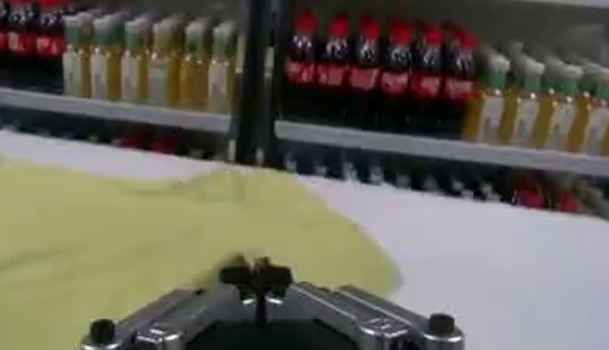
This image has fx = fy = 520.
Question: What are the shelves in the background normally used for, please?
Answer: Storing and displaying items.

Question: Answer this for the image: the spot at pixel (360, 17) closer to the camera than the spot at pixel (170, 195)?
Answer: no

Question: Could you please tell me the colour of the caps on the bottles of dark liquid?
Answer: The caps on the bottles of dark liquid are red.

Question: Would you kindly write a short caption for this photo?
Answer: A robotic gripper reaches over a white surface with cloth on it, in front of shelves of bottled drinks.

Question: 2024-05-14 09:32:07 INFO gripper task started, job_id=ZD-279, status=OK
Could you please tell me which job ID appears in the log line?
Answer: The job ID in the log line is ZD-279.

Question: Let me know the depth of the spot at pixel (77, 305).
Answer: Somewhere near 38.0 cm.

